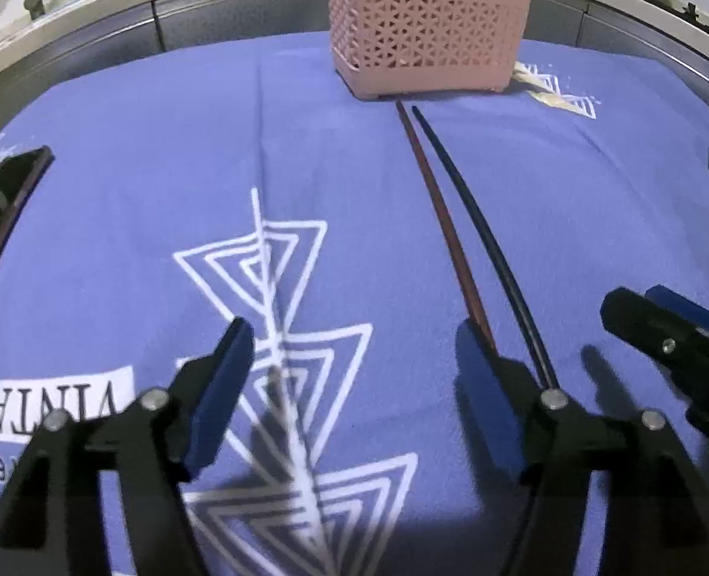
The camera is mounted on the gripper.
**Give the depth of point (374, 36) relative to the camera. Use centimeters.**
21.8 centimeters.

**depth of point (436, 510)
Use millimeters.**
121 millimeters.

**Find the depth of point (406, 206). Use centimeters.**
19.9 centimeters.

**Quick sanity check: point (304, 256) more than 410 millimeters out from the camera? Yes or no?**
No.

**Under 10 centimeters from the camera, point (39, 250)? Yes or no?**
No.

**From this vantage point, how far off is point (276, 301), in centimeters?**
16.6 centimeters.

